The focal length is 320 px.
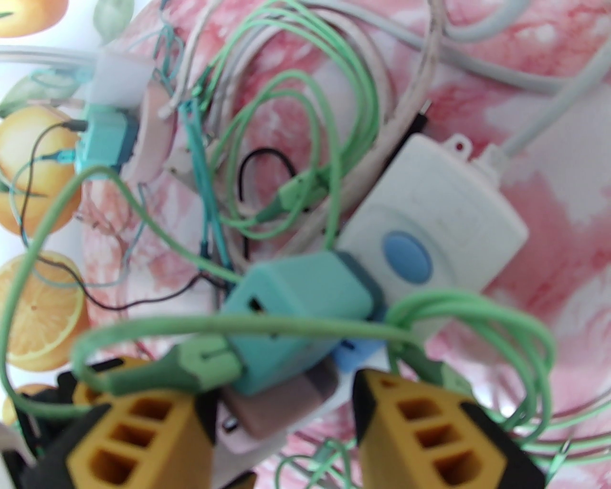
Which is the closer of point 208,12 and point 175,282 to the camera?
point 208,12

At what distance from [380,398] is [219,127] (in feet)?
0.600

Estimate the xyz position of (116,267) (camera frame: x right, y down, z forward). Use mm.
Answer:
(-223, 47, 371)

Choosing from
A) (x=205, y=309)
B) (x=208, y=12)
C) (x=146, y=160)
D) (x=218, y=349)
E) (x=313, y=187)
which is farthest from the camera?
(x=146, y=160)

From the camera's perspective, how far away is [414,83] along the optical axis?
10.2 cm

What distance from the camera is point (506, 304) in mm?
97

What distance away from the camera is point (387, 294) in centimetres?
9.9

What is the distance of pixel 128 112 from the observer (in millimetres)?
237

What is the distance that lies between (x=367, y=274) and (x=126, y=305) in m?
0.335

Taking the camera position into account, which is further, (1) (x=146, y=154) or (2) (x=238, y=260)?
(1) (x=146, y=154)

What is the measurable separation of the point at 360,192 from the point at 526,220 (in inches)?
2.70

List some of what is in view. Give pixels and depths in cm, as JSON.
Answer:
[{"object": "white power strip", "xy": [445, 215], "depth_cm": 8.4}, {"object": "teal plug", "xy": [296, 306], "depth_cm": 7.7}, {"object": "pink plug", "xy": [281, 406], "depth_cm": 9.4}]

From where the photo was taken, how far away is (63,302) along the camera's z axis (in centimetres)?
54.9

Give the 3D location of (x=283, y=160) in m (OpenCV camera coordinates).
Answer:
(-0.002, -0.037, 0.166)

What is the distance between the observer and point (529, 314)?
9.0cm

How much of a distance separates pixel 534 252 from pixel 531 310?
0.074ft

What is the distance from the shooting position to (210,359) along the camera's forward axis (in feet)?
0.257

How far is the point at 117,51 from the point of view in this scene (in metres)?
0.197
